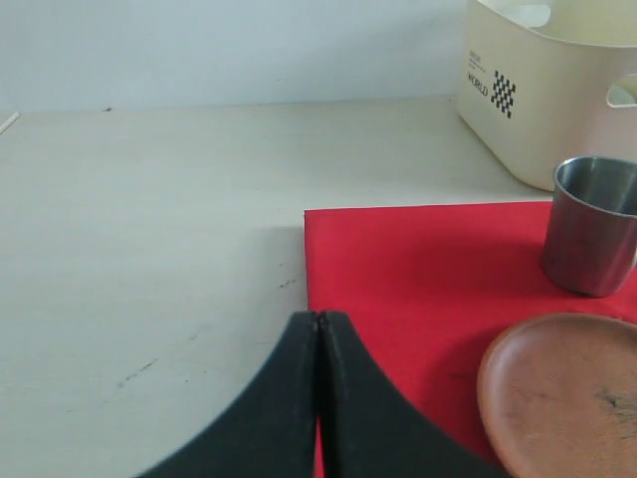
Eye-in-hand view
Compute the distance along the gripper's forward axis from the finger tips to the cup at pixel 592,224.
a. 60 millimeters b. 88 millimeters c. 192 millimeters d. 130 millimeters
c
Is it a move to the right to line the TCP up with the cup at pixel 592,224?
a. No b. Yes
b
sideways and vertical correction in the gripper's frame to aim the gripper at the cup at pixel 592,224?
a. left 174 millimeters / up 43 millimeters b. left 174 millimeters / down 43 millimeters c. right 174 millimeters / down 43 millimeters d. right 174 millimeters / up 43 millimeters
c
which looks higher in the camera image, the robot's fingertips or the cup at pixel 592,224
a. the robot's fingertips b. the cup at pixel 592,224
b
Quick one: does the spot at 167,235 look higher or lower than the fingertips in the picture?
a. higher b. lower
a
